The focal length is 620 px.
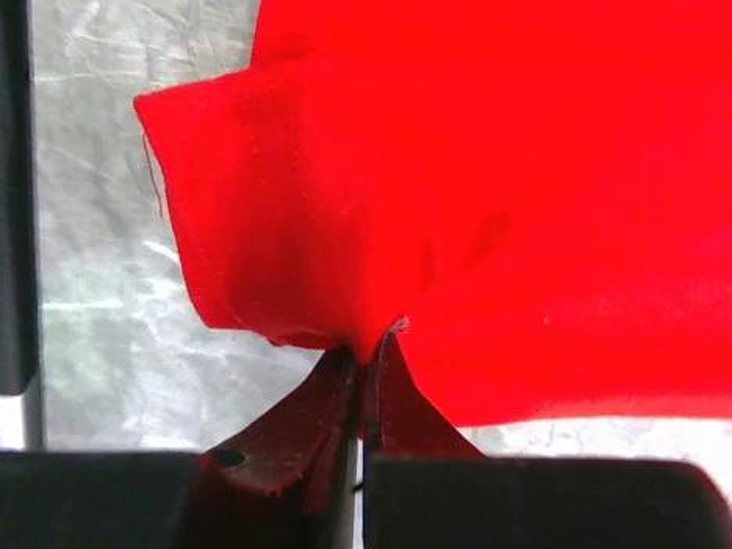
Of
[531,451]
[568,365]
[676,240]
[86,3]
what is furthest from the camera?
[531,451]

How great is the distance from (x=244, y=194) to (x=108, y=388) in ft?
0.245

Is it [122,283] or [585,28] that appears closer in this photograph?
[585,28]

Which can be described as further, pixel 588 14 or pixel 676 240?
pixel 676 240

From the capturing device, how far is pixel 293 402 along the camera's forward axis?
9.9 cm

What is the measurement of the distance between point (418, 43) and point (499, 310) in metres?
0.067

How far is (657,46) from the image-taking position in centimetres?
11.9

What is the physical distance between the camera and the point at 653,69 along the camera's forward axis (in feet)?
0.399

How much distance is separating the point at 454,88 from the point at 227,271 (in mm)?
61

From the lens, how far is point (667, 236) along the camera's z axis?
141 millimetres

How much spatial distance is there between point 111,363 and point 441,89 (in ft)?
0.353

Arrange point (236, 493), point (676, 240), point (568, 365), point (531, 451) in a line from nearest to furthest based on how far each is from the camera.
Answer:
1. point (236, 493)
2. point (676, 240)
3. point (568, 365)
4. point (531, 451)

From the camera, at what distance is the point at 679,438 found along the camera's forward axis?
0.190 metres

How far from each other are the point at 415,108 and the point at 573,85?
3.3cm

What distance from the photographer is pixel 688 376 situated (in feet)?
0.549

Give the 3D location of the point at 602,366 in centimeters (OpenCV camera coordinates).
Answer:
(6.4, 2.5, 16.3)

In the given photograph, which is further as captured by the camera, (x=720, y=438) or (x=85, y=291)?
(x=720, y=438)

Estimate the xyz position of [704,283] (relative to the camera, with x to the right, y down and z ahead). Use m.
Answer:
(0.085, 0.002, 0.151)

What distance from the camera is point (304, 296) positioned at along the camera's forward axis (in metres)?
0.130

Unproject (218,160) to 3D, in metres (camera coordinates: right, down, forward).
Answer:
(-0.029, -0.023, 0.123)

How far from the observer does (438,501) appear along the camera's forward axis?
3.2 cm

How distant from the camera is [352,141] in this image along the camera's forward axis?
0.395 ft

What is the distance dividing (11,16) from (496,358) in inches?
5.10
